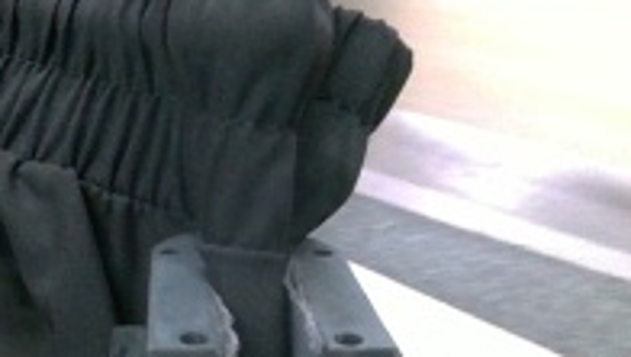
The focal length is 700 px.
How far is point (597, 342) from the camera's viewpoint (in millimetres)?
1431

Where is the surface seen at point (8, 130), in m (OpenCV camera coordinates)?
(-0.070, -0.012, 0.153)

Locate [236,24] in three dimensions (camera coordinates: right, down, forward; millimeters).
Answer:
(-11, -20, 95)

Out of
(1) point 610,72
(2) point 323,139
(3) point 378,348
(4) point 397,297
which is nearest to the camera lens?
(3) point 378,348

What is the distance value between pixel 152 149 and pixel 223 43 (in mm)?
52

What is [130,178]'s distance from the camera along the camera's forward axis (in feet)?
0.474

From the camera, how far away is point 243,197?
3.87 inches

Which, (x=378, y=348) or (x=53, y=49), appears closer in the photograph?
(x=378, y=348)

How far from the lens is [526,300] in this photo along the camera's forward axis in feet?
5.043

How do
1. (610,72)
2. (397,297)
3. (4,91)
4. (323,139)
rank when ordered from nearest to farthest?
(323,139)
(4,91)
(397,297)
(610,72)

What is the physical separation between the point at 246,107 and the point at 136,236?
0.057 metres

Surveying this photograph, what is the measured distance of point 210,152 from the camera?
0.334ft

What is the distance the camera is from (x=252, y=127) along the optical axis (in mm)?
97

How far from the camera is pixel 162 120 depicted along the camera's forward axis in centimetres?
14.0

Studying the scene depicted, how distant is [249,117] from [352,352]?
0.036 meters

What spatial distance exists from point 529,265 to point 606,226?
16.8 centimetres

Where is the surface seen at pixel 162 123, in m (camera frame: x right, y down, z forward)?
(-0.031, -0.011, 0.140)

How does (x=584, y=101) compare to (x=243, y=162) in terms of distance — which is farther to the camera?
(x=584, y=101)

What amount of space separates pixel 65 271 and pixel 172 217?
2.5cm

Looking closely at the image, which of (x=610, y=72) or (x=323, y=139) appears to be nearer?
(x=323, y=139)

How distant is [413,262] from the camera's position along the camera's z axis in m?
1.651

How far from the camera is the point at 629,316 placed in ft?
4.915

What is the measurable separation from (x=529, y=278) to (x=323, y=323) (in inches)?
62.75
